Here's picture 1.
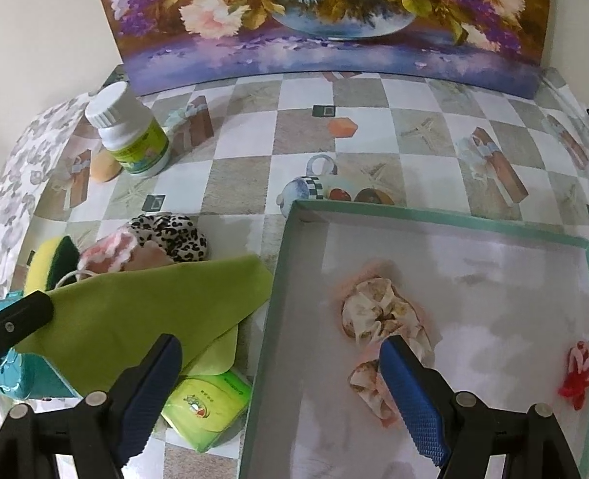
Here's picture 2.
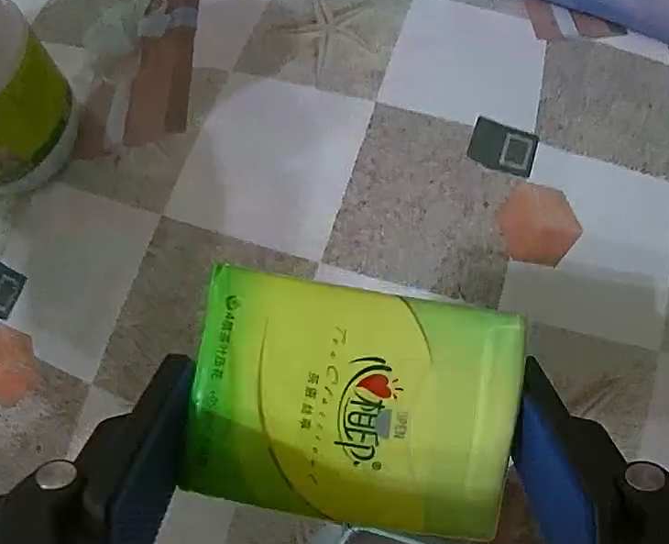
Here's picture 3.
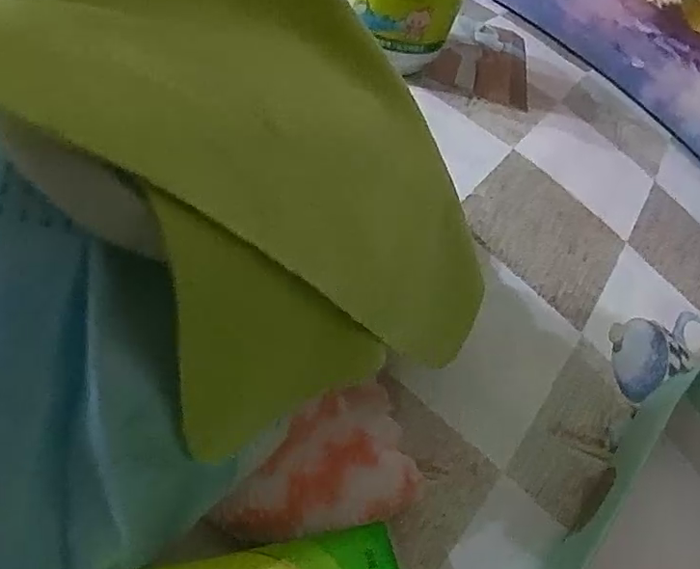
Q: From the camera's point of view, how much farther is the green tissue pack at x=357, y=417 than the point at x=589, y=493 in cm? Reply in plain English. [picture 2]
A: 2.5cm more distance.
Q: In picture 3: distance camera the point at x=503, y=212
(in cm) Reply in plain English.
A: Around 22.2cm.
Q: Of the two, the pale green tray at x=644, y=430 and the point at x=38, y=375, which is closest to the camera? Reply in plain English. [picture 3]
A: The point at x=38, y=375 is closer.
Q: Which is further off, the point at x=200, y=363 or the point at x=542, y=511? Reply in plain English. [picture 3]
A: The farther one is the point at x=542, y=511.
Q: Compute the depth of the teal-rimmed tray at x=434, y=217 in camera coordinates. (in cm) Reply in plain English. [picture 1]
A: Depth: 21.1cm.
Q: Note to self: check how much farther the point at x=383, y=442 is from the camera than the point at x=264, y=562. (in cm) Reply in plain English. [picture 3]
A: 3.0cm more distance.
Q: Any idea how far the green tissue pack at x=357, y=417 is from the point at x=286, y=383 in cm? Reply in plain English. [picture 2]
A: Around 1.4cm.
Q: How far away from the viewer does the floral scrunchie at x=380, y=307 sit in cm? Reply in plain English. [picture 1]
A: About 18.3cm.
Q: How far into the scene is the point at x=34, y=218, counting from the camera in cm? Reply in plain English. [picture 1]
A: Its depth is about 26.8cm.
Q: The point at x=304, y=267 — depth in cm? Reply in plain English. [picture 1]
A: The camera is 22.8cm from the point at x=304, y=267.
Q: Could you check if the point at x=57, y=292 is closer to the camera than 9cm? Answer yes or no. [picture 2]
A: no
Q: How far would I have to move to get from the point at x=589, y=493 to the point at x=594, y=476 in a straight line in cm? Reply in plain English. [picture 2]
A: Somewhere around 0.4cm.
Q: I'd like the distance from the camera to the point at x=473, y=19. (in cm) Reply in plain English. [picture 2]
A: 22.0cm or so.
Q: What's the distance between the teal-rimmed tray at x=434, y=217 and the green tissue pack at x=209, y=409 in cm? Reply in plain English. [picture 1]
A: ~21.2cm
